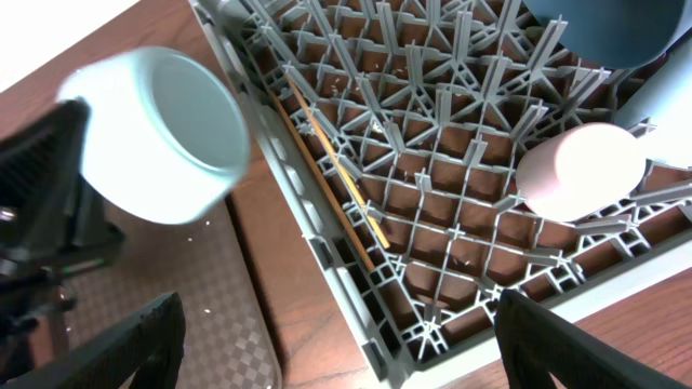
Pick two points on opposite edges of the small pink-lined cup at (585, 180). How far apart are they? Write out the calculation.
Physical size: about 6.0 cm
Endpoints: (563, 134), (598, 208)
Size in pixels = sqrt((598 - 563)^2 + (208 - 134)^2) = 82 px
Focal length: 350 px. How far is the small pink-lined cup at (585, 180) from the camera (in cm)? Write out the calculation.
Distance from the camera = focal length * physical size / size in pixels = 350 * 6.0 / 82 = 25.6 cm
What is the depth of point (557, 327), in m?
0.068
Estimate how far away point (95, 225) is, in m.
0.206
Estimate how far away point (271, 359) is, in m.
0.391
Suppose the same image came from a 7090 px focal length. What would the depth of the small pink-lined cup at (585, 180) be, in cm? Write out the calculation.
Distance from the camera = focal length * physical size / size in pixels = 7090 * 6.0 / 82 = 518.8 cm
